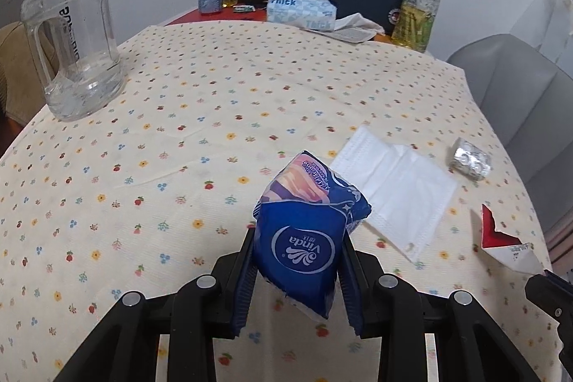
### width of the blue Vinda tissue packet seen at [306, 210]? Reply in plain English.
The blue Vinda tissue packet seen at [306, 210]: about 40 mm.

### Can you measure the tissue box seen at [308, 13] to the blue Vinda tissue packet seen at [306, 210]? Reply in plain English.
approx 464 mm

